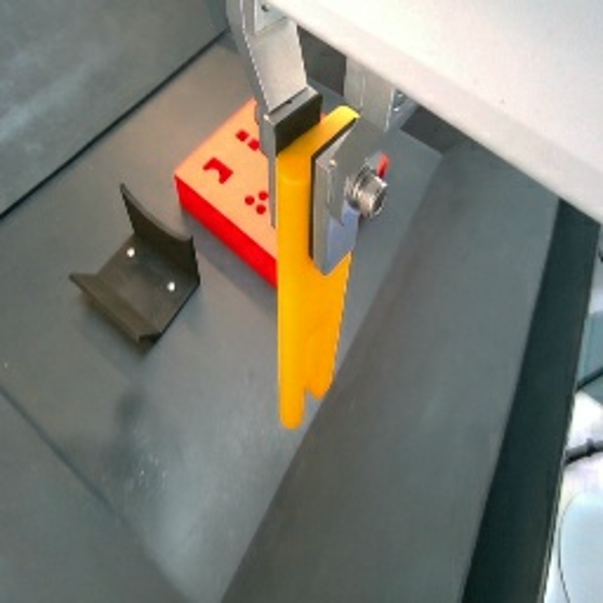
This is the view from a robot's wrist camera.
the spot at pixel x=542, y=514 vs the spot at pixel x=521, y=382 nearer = spot at pixel x=542, y=514
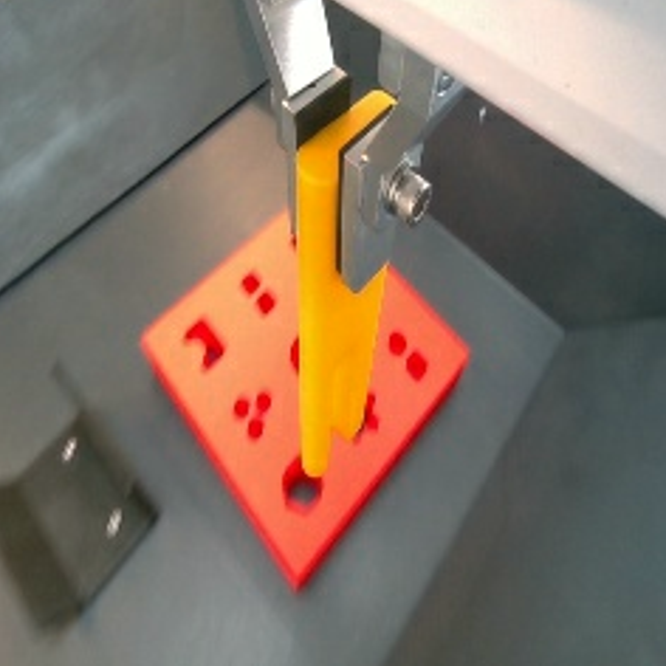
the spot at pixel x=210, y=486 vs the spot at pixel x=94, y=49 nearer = spot at pixel x=210, y=486
